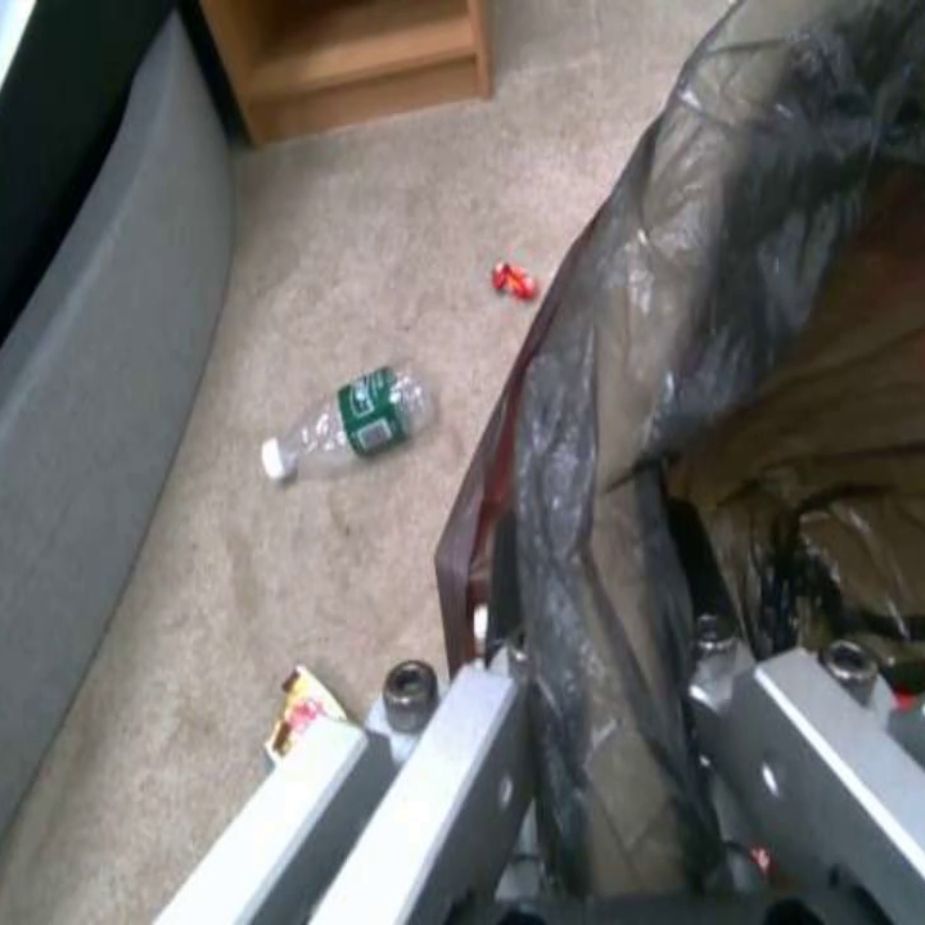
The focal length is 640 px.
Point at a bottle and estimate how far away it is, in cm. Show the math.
Pixel: (384, 406)
Edges: (264, 468), (425, 388)
Size in the image = sqrt((425 - 264)^2 + (468 - 388)^2) = 180 px
Real size: about 19.0 cm
Distance = focal length * real size / size in the image = 640 * 19.0 / 180 = 67.6 cm
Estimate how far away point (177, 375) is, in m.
0.761
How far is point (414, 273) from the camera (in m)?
0.856
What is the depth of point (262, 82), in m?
1.055
